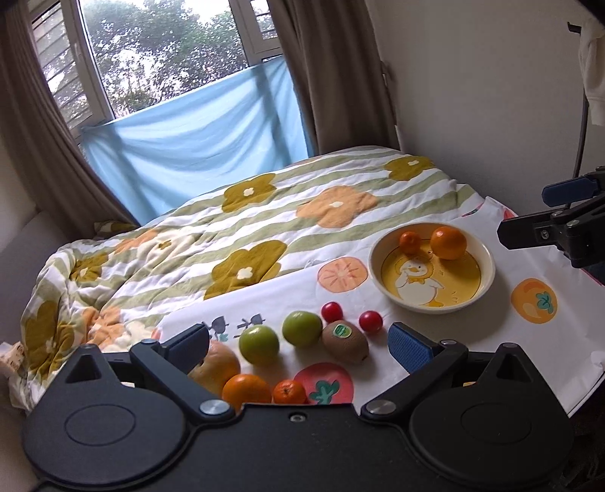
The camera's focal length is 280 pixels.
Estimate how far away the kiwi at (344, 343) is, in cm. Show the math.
Physical size ≈ 4.7 cm
Edges: (332, 356), (359, 329)
Apparent size = √((359 − 332)² + (356 − 329)²) = 38 px
Depth = focal length × physical size / apparent size = 280 × 4.7 / 38 = 34.6 cm
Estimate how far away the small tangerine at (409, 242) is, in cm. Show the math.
Physical size ≈ 4.1 cm
Edges: (407, 255), (411, 231)
Apparent size = √((411 − 407)² + (255 − 231)²) = 24 px
Depth = focal length × physical size / apparent size = 280 × 4.1 / 24 = 47.8 cm
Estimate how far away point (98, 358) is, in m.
0.07
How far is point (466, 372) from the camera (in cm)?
8.6
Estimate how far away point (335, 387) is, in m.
0.32
